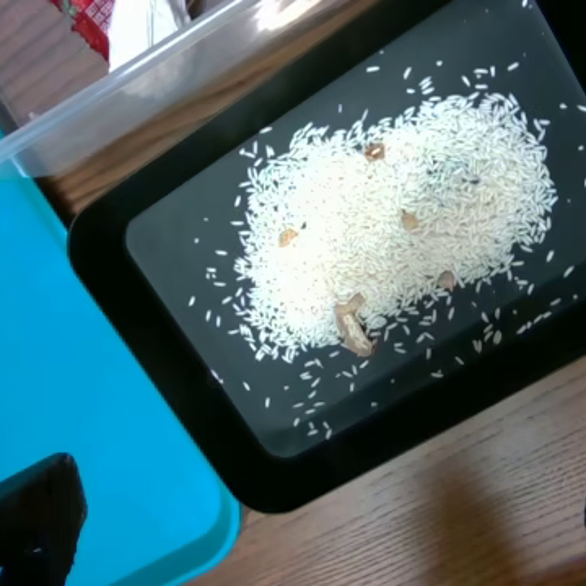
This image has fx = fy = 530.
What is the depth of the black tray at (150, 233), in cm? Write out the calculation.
Physical size ≈ 19.6 cm
Edges: (302, 60), (487, 403)
Size in the image = √((487 − 302)² + (403 − 60)²) = 390 px
Depth = focal length × physical size / size in the image = 530 × 19.6 / 390 = 26.6 cm
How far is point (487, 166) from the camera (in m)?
0.274
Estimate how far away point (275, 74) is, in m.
0.243
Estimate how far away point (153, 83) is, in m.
0.216
